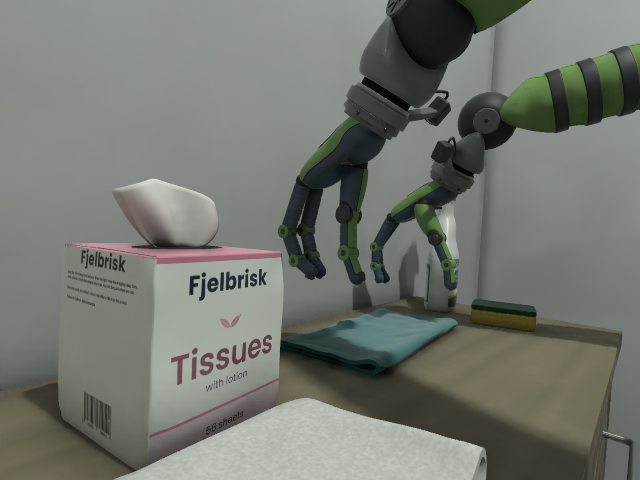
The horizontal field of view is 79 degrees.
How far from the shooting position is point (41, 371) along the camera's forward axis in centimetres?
33.8

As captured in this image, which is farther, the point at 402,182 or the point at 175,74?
the point at 402,182

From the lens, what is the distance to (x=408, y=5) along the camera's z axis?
31.7 cm

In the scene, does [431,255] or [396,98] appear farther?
[431,255]

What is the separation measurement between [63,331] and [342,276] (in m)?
0.450

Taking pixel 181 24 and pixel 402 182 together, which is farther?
pixel 402 182

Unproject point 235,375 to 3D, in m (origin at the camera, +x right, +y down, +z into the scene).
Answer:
(-0.058, 0.093, 0.267)

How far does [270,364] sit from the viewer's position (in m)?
0.297

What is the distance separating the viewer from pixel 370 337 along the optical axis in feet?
1.615

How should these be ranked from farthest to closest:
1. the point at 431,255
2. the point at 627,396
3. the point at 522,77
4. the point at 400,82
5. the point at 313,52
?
the point at 522,77, the point at 627,396, the point at 431,255, the point at 313,52, the point at 400,82

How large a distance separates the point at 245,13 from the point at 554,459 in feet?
1.764

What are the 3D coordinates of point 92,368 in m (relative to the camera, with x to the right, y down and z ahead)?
(-0.145, 0.082, 0.249)

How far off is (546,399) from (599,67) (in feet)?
1.257

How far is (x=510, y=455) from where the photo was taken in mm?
260

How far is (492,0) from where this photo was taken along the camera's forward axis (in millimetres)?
291

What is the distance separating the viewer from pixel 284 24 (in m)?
0.528

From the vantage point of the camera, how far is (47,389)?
32.1 centimetres

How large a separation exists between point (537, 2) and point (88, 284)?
135.3 cm

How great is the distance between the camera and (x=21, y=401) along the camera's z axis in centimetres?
29.8

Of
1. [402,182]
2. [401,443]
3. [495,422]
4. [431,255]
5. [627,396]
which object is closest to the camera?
[401,443]

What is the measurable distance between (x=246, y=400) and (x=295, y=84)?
0.433m

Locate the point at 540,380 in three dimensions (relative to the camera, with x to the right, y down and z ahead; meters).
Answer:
(0.227, 0.144, 0.400)

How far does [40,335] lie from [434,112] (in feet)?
1.412
